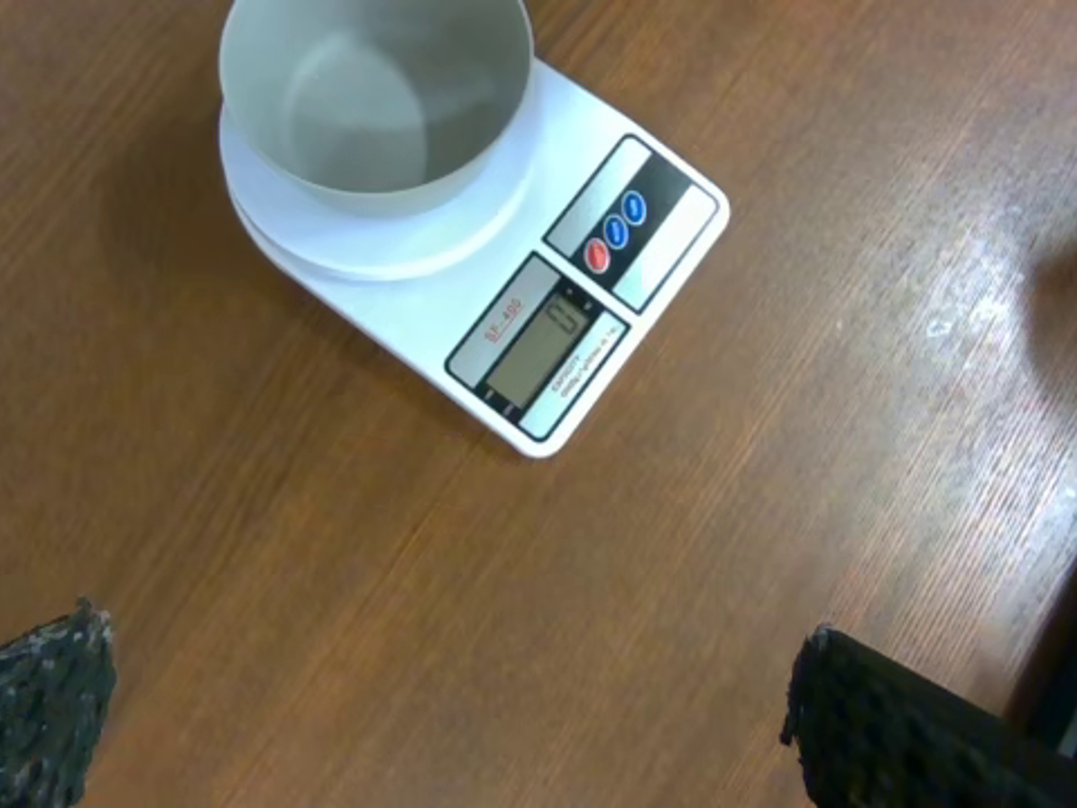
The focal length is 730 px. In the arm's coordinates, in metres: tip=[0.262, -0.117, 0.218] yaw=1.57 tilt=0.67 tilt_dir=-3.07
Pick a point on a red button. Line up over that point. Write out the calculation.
Red button: at (600, 256)
Going straight down, the gripper lands at: (487, 592)
Error right in the image ≈ 0.050 m
Error up in the image ≈ 0.148 m
Image right, in the arm's axes = (cos(yaw), sin(yaw)) = (cos(1.57), sin(1.57)) = (0.001, 1.000)
Image up, in the arm's axes = (-sin(yaw), cos(yaw)) = (-1.000, 0.001)
Move = error right · image right + error up · image up = 0.050 · (0.001, 1.000) + 0.148 · (-1.000, 0.001) = (-0.148, 0.050) m
Goal = tip + move = (0.262, -0.117) + (-0.148, 0.050) = (0.114, -0.067) m
Distance to move = √((-0.148)² + 0.050²) = 0.156 m
Lined up before moving (within 0.02 m)? 0.156 ≥ 0.02, so no
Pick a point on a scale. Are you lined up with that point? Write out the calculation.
Scale: at (510, 288)
Going straight down, the gripper lands at: (487, 592)
Error right in the image ≈ 0.009 m
Error up in the image ≈ 0.131 m
Image right, in the arm's axes = (cos(yaw), sin(yaw)) = (cos(1.57), sin(1.57)) = (0.001, 1.000)
Image up, in the arm's axes = (-sin(yaw), cos(yaw)) = (-1.000, 0.001)
Move = error right · image right + error up · image up = 0.009 · (0.001, 1.000) + 0.131 · (-1.000, 0.001) = (-0.131, 0.009) m
Goal = tip + move = (0.262, -0.117) + (-0.131, 0.009) = (0.131, -0.108) m
Distance to move = √((-0.131)² + 0.009²) = 0.131 m
Lined up (within 0.02 m)? 0.131 ≥ 0.02, so no
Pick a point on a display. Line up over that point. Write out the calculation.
Display: at (523, 369)
Going straight down, the gripper lands at: (487, 592)
Error right in the image ≈ 0.015 m
Error up in the image ≈ 0.096 m
Image right, in the arm's axes = (cos(yaw), sin(yaw)) = (cos(1.57), sin(1.57)) = (0.001, 1.000)
Image up, in the arm's axes = (-sin(yaw), cos(yaw)) = (-1.000, 0.001)
Move = error right · image right + error up · image up = 0.015 · (0.001, 1.000) + 0.096 · (-1.000, 0.001) = (-0.096, 0.015) m
Goal = tip + move = (0.262, -0.117) + (-0.096, 0.015) = (0.166, -0.102) m
Distance to move = √((-0.096)² + 0.015²) = 0.097 m
Lined up before moving (within 0.02 m)? 0.097 ≥ 0.02, so no
